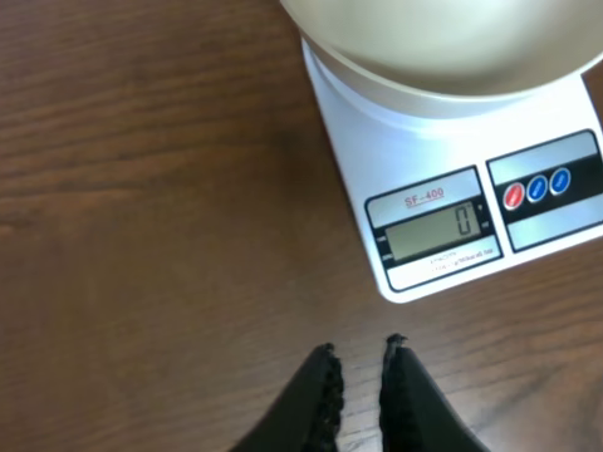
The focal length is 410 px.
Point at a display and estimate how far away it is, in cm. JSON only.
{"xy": [449, 226], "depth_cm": 23.0}
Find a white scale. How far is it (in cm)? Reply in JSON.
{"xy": [484, 190], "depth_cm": 23.1}
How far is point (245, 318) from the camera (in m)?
0.24
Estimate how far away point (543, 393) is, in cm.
23.9
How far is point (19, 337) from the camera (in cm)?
23.3
